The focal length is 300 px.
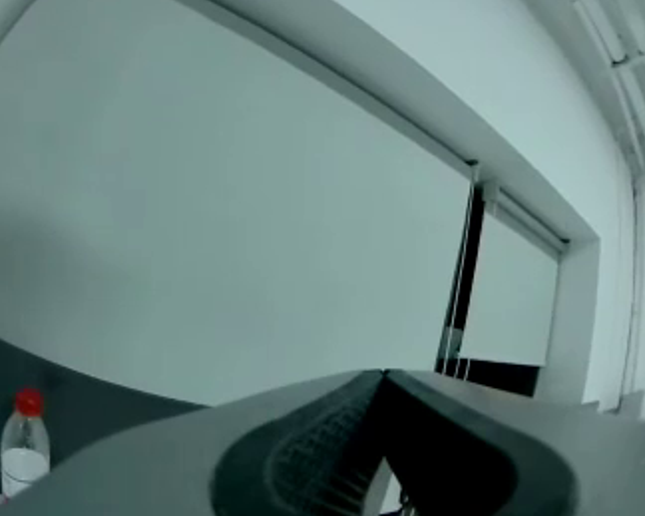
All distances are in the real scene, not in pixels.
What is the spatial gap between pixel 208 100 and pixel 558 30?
1.789m

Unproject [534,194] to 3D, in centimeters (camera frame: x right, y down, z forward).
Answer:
(78.6, -22.3, 92.4)

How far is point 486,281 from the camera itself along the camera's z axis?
959 mm

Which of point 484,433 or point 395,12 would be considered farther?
point 395,12

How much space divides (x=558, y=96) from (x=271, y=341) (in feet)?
4.810

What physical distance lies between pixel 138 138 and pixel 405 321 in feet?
2.373

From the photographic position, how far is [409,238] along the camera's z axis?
2.494 ft

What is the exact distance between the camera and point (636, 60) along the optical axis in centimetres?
86.2

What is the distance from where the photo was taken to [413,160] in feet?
2.521

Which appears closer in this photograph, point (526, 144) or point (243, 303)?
point (243, 303)

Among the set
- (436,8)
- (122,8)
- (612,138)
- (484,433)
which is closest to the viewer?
(484,433)

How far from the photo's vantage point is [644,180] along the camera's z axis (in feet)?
5.028

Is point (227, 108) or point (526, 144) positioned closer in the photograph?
point (227, 108)

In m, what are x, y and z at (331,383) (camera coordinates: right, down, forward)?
(0.002, 0.044, 0.104)

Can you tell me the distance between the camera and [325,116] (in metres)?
0.663

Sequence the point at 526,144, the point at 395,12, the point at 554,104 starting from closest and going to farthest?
the point at 395,12 < the point at 526,144 < the point at 554,104

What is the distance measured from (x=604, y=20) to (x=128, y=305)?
2.150 metres

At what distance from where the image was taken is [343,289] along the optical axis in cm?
68.3

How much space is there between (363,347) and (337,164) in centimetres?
43.7

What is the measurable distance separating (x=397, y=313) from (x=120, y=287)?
0.602 m

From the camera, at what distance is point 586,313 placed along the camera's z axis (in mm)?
1038

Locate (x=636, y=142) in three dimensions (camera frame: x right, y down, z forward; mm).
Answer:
(2239, -772, 1343)

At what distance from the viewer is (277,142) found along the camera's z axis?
61.7cm
